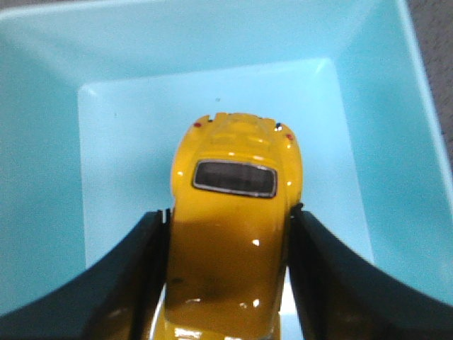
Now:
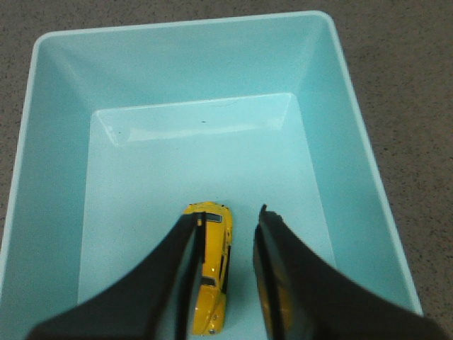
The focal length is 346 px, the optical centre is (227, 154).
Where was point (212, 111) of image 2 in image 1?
[227, 84]
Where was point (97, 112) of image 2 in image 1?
[85, 86]
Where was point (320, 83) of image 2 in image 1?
[374, 65]
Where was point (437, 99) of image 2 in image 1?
out of view
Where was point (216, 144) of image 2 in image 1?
hidden
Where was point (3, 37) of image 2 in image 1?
out of view
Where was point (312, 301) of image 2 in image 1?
on the gripper
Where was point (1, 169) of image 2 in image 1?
out of view
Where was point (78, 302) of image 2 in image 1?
hidden
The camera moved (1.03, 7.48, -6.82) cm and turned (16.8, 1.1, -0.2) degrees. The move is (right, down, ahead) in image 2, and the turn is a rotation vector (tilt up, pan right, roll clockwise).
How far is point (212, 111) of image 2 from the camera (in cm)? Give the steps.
Match in image 1: (227, 84)
Lens distortion: small
Corrected for the turn = (227, 84) rotated by (-16.8, -1.1, 0.2) degrees = (220, 186)
Parallax in y = 186 - 111 = 75 px
Pixels from centre = 186 - 154 = 32 px
Depth = (focal length * move down - pixels from centre * move ahead) / parallax = (346 * 7.48 - 32 * (-6.82)) / 75 = (2588.08 - (-218.24)) / 75 = 2806.32 / 75 = 37.4 cm
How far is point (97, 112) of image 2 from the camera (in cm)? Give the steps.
Match in image 1: (85, 86)
Lens distortion: small
Corrected for the turn = (85, 86) rotated by (-16.8, -1.1, 0.2) degrees = (79, 188)
Parallax in y = 188 - 112 = 76 px
Pixels from centre = 188 - 154 = 34 px
Depth = (focal length * move down - pixels from centre * move ahead) / parallax = (346 * 7.48 - 34 * (-6.82)) / 76 = (2588.08 - (-231.88)) / 76 = 2819.96 / 76 = 37.1 cm
